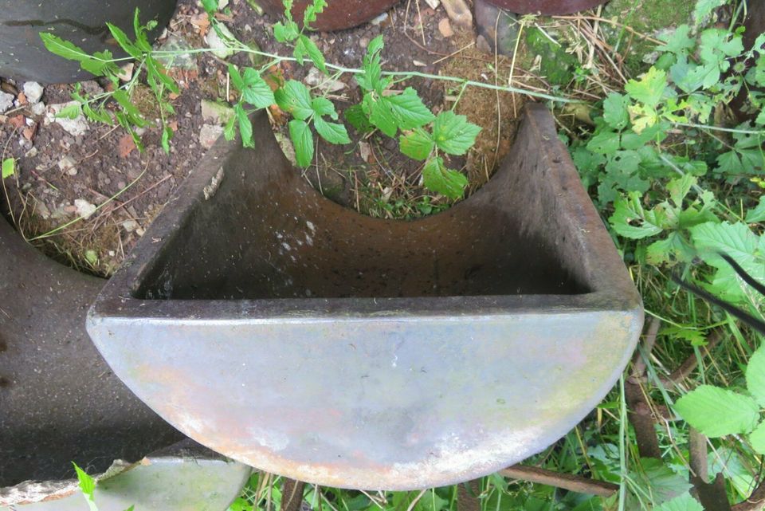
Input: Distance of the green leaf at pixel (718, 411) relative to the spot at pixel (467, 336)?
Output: 267 millimeters
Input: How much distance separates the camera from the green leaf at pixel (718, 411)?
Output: 595 millimeters
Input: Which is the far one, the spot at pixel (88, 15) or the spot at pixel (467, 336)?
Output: The spot at pixel (88, 15)
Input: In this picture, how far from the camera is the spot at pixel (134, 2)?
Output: 776 millimeters
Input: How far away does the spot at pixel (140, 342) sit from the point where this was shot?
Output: 484 millimeters
